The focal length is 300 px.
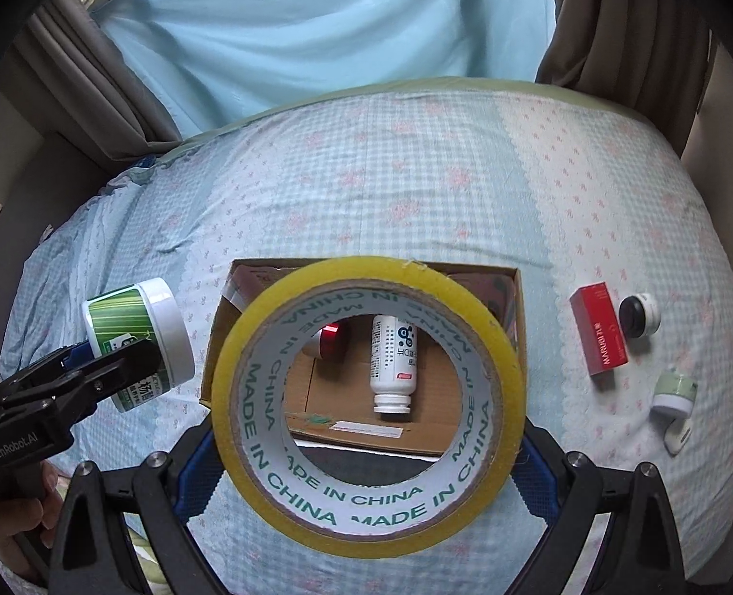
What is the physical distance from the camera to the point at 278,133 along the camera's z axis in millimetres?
561

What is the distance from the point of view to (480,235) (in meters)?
0.364

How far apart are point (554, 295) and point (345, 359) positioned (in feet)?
0.895

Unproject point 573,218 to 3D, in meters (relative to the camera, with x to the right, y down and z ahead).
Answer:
(0.296, -0.118, 0.339)

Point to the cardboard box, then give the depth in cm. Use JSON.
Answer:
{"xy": [518, 316], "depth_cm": 22.9}

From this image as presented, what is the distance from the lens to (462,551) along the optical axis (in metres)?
0.225

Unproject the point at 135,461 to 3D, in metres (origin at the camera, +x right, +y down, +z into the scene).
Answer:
(-0.425, 0.293, 0.353)

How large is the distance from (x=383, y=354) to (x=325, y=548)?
226 millimetres

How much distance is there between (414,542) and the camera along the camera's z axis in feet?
0.234

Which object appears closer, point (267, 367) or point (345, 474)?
point (267, 367)

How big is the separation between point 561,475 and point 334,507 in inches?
3.00

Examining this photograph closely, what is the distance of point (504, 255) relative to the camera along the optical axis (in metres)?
0.347

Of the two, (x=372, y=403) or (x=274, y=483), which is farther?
(x=372, y=403)

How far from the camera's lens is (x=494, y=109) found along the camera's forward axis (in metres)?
0.447

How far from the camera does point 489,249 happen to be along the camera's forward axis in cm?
35.4

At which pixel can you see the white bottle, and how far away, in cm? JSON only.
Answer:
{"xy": [393, 364], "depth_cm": 28.8}

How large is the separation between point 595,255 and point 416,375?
0.981ft

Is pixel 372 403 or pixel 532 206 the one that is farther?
pixel 532 206

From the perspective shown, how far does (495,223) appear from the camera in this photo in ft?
1.199

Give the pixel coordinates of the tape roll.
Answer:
(367,403)
